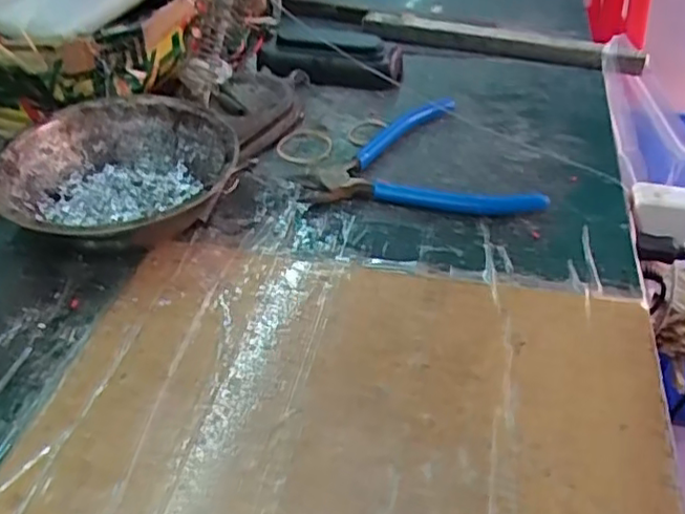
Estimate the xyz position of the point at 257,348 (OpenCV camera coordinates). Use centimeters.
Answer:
(-3.9, 4.2, 31.1)

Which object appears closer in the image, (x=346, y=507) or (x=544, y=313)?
(x=346, y=507)

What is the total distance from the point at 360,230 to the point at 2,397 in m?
0.194

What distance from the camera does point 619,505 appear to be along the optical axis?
24.9cm

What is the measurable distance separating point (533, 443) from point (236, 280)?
0.166 meters

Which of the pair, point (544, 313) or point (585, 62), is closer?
point (544, 313)

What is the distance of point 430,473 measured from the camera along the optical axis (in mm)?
261

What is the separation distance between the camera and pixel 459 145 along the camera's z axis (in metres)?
0.455

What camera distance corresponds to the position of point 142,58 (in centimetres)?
45.4

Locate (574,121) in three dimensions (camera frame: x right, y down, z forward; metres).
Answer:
(0.165, -0.097, 0.470)

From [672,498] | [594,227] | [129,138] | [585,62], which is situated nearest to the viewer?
[672,498]

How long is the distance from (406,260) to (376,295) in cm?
3.4

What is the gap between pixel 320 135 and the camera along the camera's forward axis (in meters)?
0.466

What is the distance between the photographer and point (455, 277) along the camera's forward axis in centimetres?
35.1

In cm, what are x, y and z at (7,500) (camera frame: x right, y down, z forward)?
(-12.4, 9.0, 25.6)

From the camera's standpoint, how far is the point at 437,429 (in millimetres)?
278

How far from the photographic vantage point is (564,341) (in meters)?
0.313

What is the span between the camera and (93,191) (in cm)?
39.3

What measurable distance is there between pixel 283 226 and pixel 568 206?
0.169 meters

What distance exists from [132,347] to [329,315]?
0.092 m

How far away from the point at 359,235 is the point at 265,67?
20.0 cm

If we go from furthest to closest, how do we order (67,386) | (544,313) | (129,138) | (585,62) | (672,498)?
1. (585,62)
2. (129,138)
3. (544,313)
4. (67,386)
5. (672,498)

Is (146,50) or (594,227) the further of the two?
(146,50)
